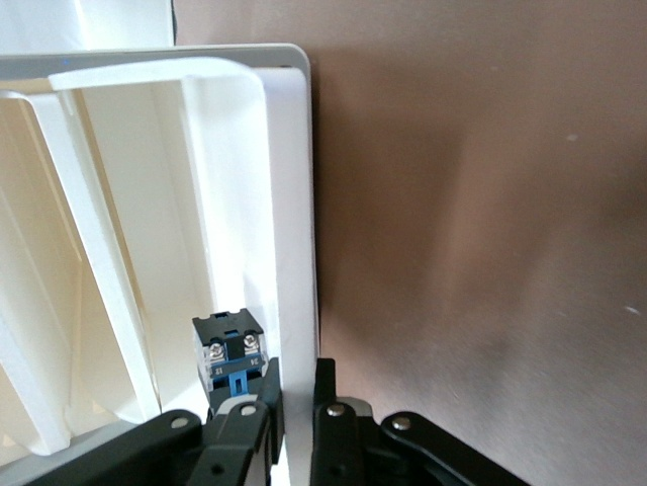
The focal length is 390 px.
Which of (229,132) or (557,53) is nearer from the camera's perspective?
(557,53)

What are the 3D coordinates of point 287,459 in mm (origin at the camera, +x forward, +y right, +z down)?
(145, -15, 79)

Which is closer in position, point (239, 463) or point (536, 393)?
point (239, 463)

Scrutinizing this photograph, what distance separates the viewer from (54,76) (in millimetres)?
200

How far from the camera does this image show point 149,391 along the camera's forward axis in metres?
0.304

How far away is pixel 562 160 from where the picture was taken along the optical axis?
0.135 meters

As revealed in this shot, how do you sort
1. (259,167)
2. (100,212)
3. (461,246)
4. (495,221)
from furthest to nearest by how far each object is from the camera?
(100,212)
(259,167)
(461,246)
(495,221)

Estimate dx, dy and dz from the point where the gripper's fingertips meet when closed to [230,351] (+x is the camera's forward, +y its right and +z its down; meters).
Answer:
(0.027, -0.037, -0.011)

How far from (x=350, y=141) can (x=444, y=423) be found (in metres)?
0.180

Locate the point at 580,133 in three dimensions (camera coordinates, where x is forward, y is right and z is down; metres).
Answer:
(0.128, 0.083, -0.037)

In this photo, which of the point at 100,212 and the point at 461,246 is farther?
the point at 100,212

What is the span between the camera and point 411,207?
0.693 ft

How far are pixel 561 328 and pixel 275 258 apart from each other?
112mm

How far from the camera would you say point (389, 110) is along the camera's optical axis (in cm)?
21.1

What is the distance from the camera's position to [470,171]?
0.563ft

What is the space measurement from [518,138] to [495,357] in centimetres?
9.9

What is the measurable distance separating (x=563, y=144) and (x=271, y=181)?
0.330 ft

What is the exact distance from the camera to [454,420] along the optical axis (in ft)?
0.713

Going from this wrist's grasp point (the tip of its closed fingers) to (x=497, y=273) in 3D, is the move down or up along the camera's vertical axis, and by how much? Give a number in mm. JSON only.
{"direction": "up", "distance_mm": 51}

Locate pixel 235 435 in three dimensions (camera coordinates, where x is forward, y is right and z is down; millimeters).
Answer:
(107, -25, 51)

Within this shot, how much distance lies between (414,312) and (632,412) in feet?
0.365

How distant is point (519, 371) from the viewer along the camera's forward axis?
0.560ft

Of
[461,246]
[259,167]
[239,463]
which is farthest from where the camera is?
[259,167]

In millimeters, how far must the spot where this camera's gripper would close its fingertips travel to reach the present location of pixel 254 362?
38

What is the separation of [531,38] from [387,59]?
8.2 cm

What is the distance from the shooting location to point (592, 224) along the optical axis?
0.130 m

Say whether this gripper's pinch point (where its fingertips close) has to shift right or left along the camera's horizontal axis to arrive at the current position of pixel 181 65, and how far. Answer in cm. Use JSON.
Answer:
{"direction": "left", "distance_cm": 3.6}
